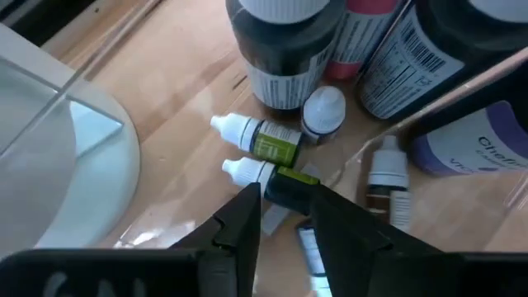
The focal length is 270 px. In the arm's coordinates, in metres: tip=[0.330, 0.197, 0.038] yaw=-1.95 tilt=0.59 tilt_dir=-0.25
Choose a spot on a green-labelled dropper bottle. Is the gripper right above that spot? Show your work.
Green-labelled dropper bottle: at (276, 185)
Going straight down, the gripper lands at: (290, 200)
Offset right in the picture ≈ -0.007 m
Offset up in the picture ≈ 0.007 m
Picture right, in the arm's axes = (cos(yaw), sin(yaw)) = (cos(-1.95), sin(-1.95)) = (-0.370, -0.929)
Picture up, in the arm's axes = (-sin(yaw), cos(yaw)) = (0.929, -0.370)
Move = offset right × picture right + offset up × picture up = -0.007 × (-0.370, -0.929) + 0.007 × (0.929, -0.370) = (0.009, 0.004) m
Goal = tip + move = (0.330, 0.197) + (0.009, 0.004) = (0.339, 0.201) m
Distance to move = √(0.009² + 0.004²) = 0.010 m
Lined up (within 0.02 m)? 0.010 < 0.02, so yes
